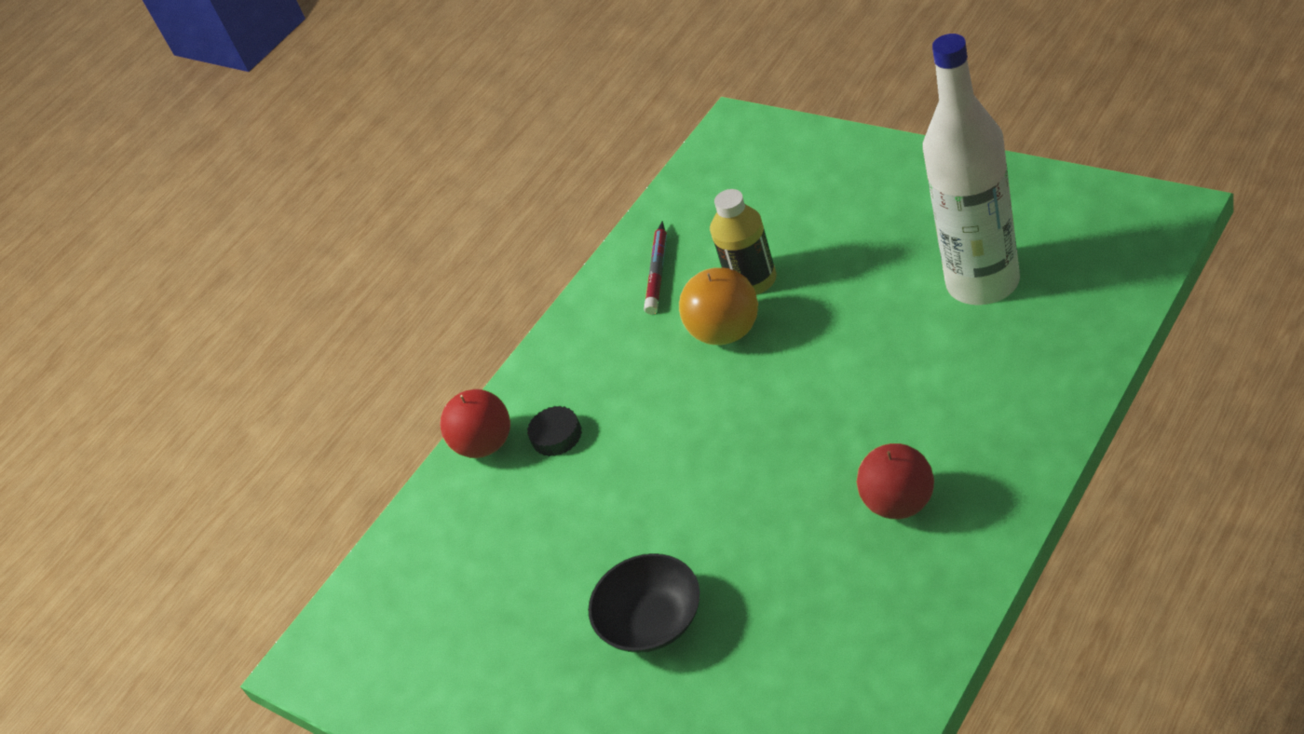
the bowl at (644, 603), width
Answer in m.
About 0.10m.
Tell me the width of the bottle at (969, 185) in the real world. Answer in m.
About 0.08m.
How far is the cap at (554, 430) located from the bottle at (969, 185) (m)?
About 0.48m.
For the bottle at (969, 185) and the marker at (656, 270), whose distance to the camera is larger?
The marker.
